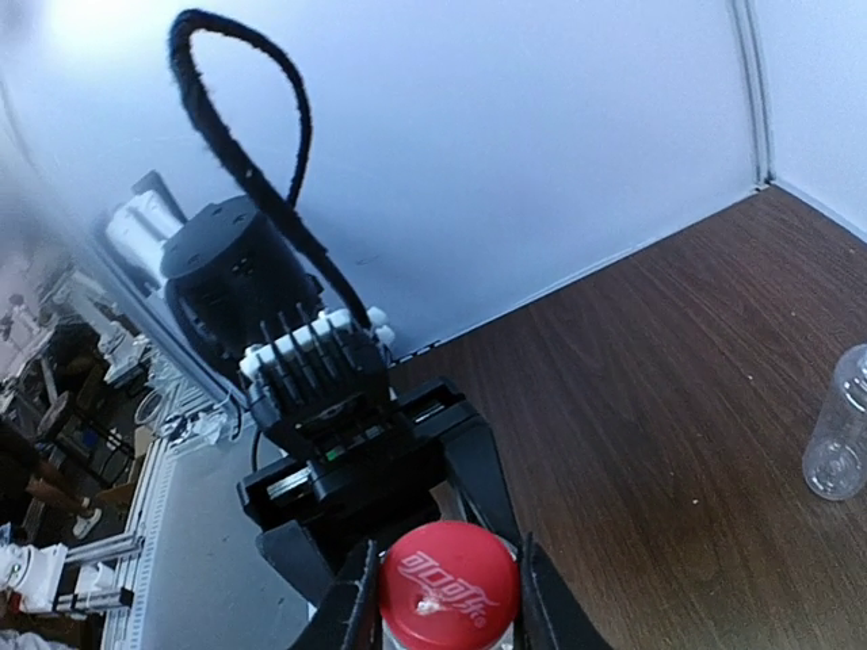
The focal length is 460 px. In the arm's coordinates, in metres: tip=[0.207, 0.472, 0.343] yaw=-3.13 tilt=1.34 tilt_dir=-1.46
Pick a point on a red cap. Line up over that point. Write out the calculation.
Red cap: at (450, 582)
Going straight down, the gripper lands at: (447, 568)
Gap right in the image ≈ 0.007 m
Gap up in the image ≈ -0.009 m
Image right, in the arm's axes = (cos(yaw), sin(yaw)) = (cos(-3.13), sin(-3.13)) = (-1.000, -0.012)
Image up, in the arm's axes = (-sin(yaw), cos(yaw)) = (0.012, -1.000)
Move = gap right * image right + gap up * image up = 0.007 * (-1.000, -0.012) + (-0.009) * (0.012, -1.000) = (-0.007, 0.009) m
New position = tip + move = (0.207, 0.472) + (-0.007, 0.009) = (0.200, 0.481) m
Length of the move = sqrt((-0.007)^2 + 0.009^2) = 0.011 m
Already lined up (within 0.02 m)? 0.011 < 0.02, so yes
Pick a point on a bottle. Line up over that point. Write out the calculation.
Bottle: at (827, 459)
Going straight down, the gripper lands at: (447, 568)
Gap right in the image ≈ 0.218 m
Gap up in the image ≈ 0.100 m
Image right, in the arm's axes = (cos(yaw), sin(yaw)) = (cos(-3.13), sin(-3.13)) = (-1.000, -0.012)
Image up, in the arm's axes = (-sin(yaw), cos(yaw)) = (0.012, -1.000)
Move = gap right * image right + gap up * image up = 0.218 * (-1.000, -0.012) + 0.100 * (0.012, -1.000) = (-0.217, -0.103) m
New position = tip + move = (0.207, 0.472) + (-0.217, -0.103) = (-0.010, 0.369) m
Length of the move = sqrt((-0.217)^2 + (-0.103)^2) = 0.240 m
Already lined up (within 0.02 m)? 0.240 >= 0.02, so no
